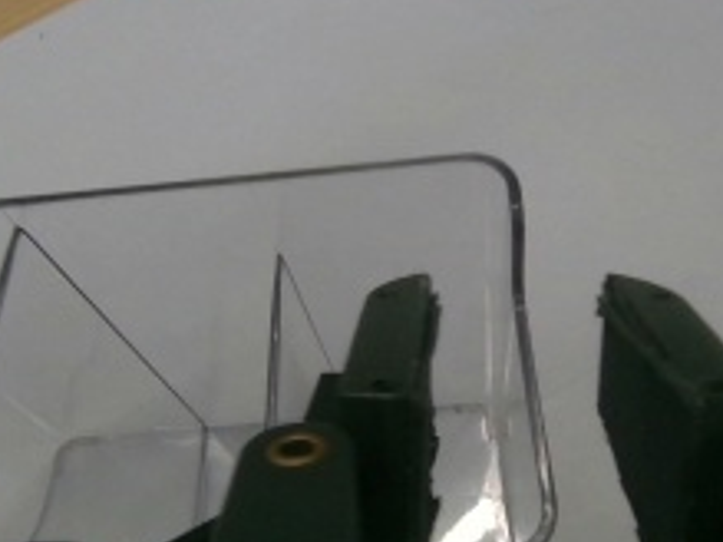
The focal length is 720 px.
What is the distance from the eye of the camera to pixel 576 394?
19.8 centimetres

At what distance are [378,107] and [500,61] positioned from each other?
0.052 metres

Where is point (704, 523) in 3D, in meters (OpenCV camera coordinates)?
(0.036, 0.027, 0.072)

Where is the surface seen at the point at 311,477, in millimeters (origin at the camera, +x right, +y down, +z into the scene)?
(-5, 20, 69)

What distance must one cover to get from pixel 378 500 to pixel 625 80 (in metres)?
0.229

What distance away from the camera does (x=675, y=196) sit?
0.755ft

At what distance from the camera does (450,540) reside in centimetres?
18.1

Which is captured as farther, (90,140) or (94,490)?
(90,140)

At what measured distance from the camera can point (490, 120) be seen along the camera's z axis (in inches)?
10.23

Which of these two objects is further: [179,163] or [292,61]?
[292,61]

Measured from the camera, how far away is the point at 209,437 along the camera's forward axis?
207 millimetres

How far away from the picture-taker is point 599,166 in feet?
0.791

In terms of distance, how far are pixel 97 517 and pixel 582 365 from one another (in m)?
0.140

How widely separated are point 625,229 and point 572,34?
0.096 metres

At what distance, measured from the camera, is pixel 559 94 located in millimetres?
262

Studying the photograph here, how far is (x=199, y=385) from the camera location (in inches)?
8.52

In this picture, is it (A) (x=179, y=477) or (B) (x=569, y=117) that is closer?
(A) (x=179, y=477)

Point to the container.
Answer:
(140, 309)
